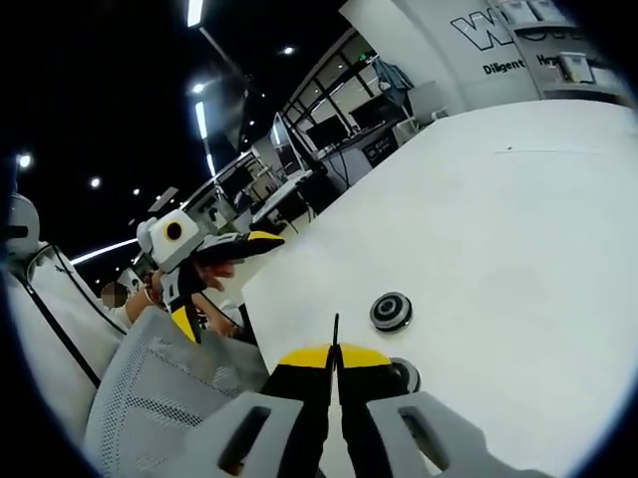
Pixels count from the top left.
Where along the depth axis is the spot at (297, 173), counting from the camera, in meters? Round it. 0.76
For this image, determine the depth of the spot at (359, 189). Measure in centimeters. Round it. 61
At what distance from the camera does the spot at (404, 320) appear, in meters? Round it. 0.18
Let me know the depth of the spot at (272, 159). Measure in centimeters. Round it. 498
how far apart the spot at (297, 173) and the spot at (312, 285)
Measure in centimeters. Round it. 54
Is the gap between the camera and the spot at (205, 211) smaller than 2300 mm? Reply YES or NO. NO
